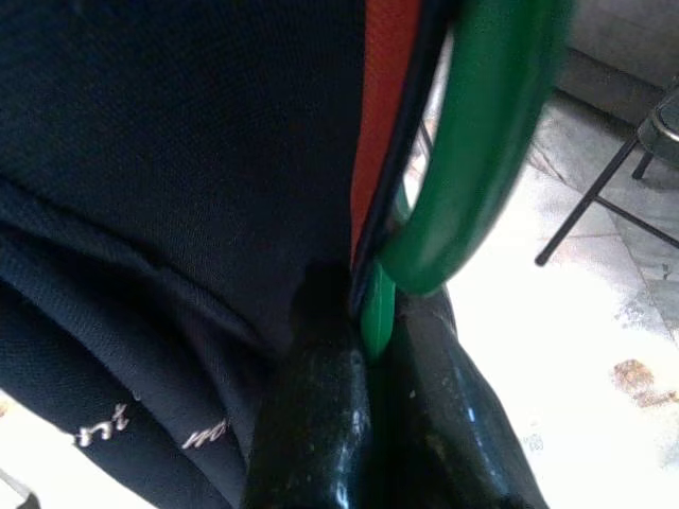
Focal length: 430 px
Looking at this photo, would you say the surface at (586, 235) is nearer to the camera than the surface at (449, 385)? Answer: Nope
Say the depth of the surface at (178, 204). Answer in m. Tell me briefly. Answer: Estimated at 0.072 m.
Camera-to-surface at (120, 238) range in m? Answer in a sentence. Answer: I'd estimate 0.074 m.
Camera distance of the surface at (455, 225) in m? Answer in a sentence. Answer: It's about 0.062 m away.
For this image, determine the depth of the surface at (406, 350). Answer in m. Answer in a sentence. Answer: I'd say 0.062 m.
